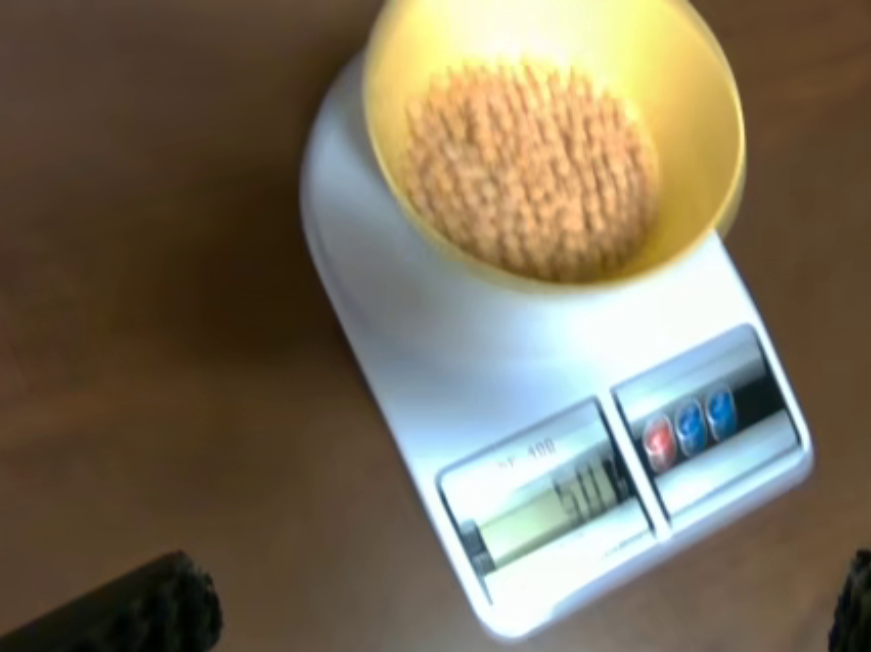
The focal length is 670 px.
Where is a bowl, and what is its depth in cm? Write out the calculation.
Position in the image: (638, 41)
Endpoints: (373, 146), (745, 146)
Apparent span = 745 - 373 = 372 px
Real span ≈ 11.6 cm
Distance from the camera = focal length * real span / apparent span = 670 * 11.6 / 372 = 20.9 cm
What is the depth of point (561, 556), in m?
0.24
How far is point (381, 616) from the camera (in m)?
0.24
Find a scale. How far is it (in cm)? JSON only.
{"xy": [593, 411], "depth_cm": 24.9}
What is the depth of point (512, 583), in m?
0.24
